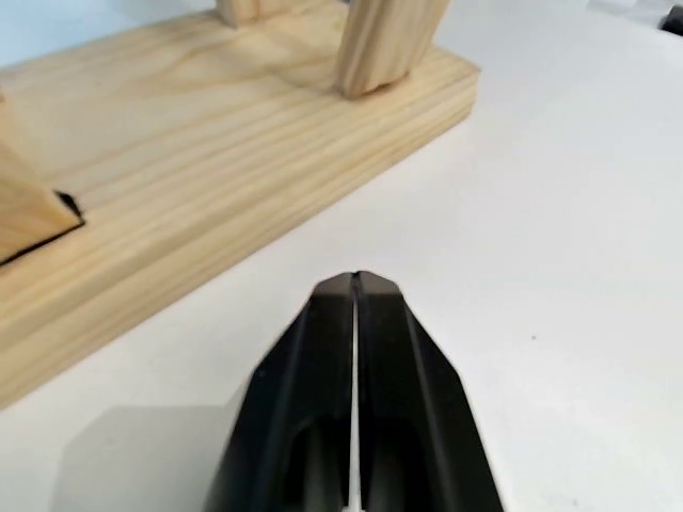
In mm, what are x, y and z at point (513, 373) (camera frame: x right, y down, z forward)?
(53, 33, 103)

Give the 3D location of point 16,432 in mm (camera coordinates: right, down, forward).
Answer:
(-91, 45, 88)

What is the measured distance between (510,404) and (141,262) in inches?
4.72

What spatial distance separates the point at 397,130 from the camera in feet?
0.492

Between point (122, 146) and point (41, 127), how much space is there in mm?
41

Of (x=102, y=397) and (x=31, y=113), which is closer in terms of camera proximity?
(x=102, y=397)

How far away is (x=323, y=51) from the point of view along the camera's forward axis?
16.9cm

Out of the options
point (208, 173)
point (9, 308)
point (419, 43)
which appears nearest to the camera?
point (9, 308)

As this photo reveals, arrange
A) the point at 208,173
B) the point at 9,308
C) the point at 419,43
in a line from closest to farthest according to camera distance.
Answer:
1. the point at 9,308
2. the point at 208,173
3. the point at 419,43

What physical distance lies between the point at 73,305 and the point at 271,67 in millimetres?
133

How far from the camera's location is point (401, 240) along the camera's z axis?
13.0cm

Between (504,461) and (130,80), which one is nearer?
(504,461)

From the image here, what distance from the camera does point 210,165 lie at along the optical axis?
0.384ft

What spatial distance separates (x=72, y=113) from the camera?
132mm

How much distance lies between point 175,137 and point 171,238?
49 mm

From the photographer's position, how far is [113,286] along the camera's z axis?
0.324 feet

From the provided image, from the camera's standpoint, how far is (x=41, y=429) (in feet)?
0.291

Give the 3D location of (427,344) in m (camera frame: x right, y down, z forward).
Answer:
(0.017, 0.015, 0.067)

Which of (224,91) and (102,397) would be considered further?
(224,91)

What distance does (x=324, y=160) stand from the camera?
0.130 m

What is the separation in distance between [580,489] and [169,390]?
11.7 centimetres

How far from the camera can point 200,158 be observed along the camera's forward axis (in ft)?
0.389

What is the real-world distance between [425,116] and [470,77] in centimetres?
3.7
